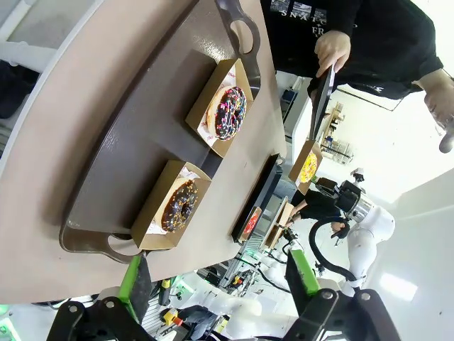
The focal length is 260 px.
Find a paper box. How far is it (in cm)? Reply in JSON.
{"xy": [163, 190], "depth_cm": 35.3}
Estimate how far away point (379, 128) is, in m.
4.787
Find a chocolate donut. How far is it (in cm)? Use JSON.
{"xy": [179, 209], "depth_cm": 40.1}
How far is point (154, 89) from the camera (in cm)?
29.1
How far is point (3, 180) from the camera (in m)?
0.163
